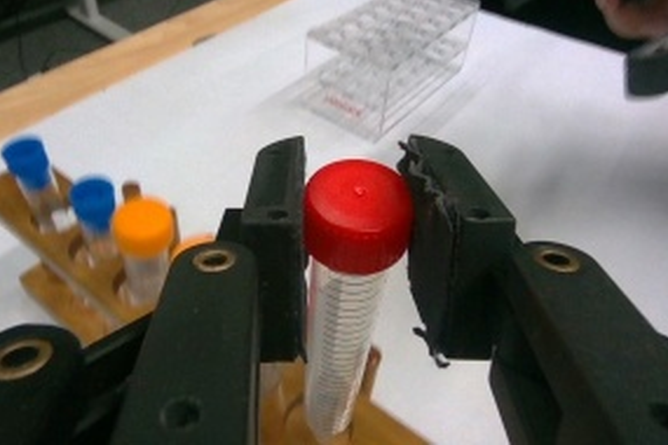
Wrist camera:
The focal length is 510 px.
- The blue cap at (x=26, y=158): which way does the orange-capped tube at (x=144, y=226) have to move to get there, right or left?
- left
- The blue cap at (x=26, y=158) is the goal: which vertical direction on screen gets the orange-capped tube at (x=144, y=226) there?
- up
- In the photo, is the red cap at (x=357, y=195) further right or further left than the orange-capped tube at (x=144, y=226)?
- right
